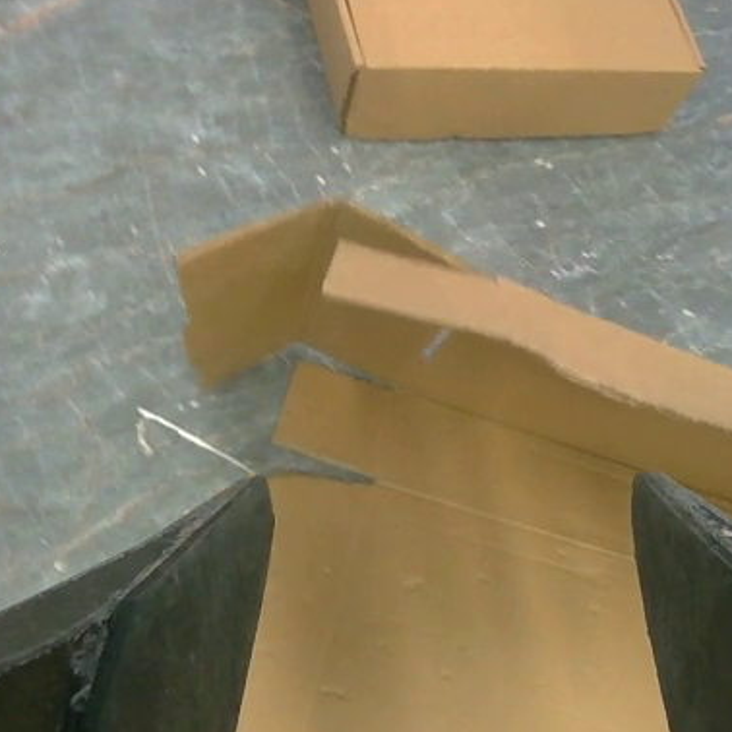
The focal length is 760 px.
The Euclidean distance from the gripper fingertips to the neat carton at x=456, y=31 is 41.2 centimeters.
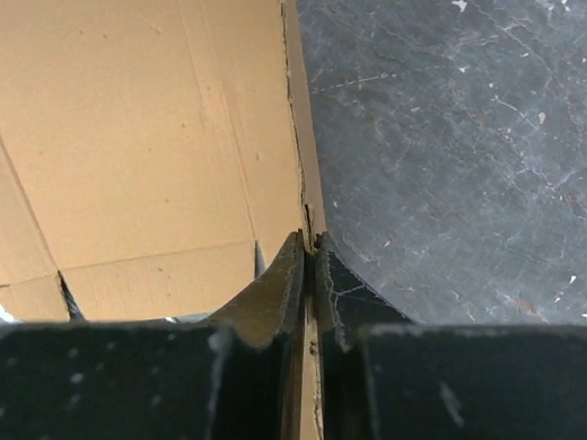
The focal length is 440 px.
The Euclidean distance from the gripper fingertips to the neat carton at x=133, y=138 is 24.7 centimeters.
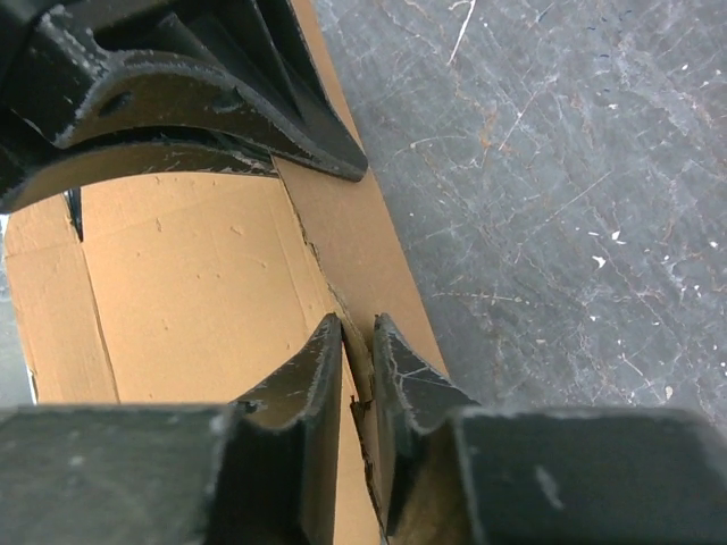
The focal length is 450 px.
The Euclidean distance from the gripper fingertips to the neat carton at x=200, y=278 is 25.8 centimeters.
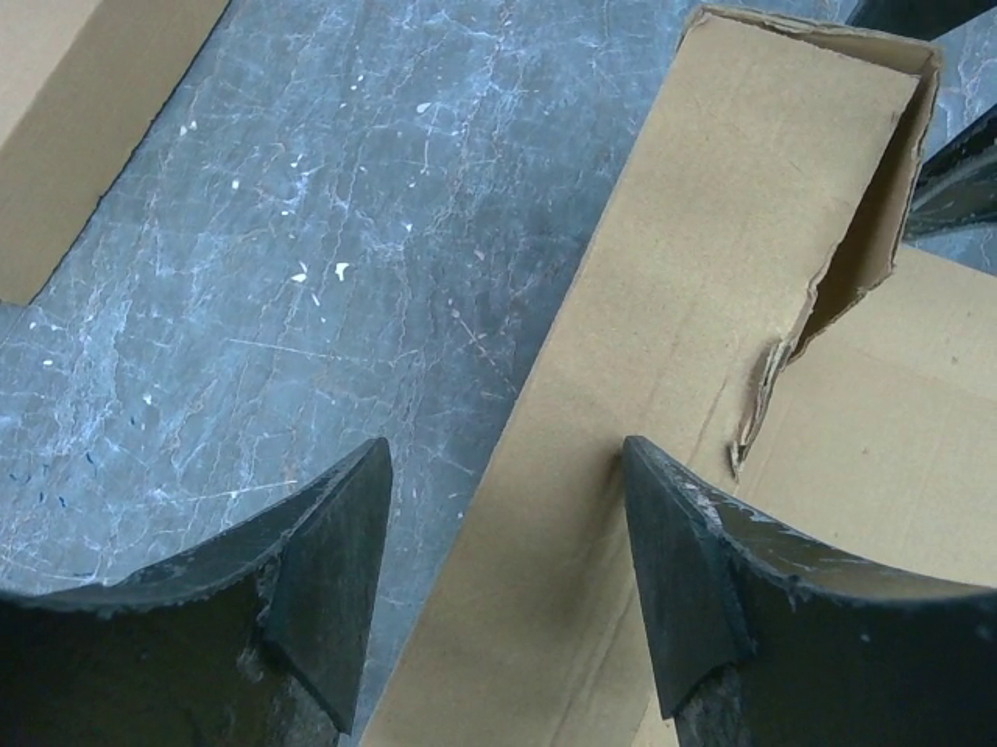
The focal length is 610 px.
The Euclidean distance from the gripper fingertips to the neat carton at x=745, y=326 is 6.9 centimeters.
